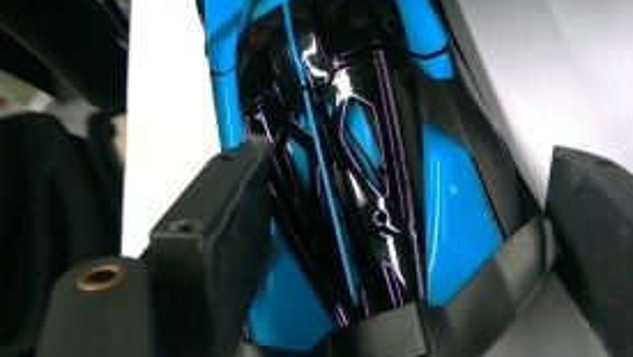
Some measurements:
* **distance from the car @ <344, 40> to the spot at pixel <60, 270>:** 21 centimeters.
* **the car @ <344, 40> camera range:** 10 centimeters.
* **camera-to-spot at pixel <231, 242> distance:** 7 centimeters.
